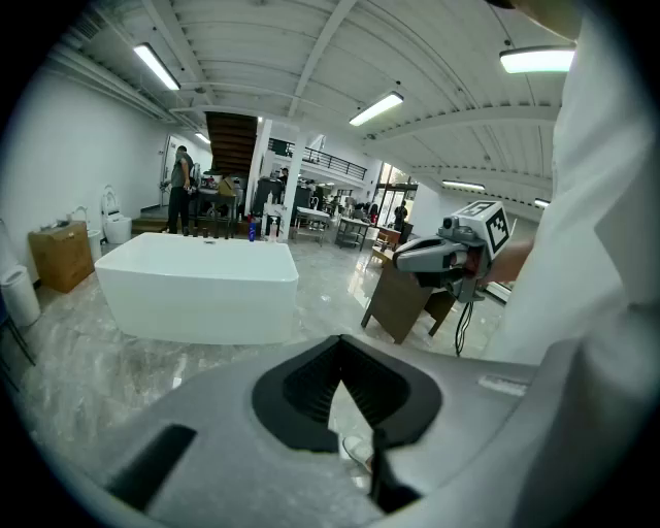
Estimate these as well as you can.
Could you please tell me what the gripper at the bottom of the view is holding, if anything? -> Nothing that I can see
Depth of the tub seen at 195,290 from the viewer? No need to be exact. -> 0.7 m
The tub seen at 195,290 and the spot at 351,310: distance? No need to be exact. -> 1.5 m
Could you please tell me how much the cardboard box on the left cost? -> The photo can't show that
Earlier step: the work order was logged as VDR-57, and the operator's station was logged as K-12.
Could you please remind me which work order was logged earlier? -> Work order VDR-57
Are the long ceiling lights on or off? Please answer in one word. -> On
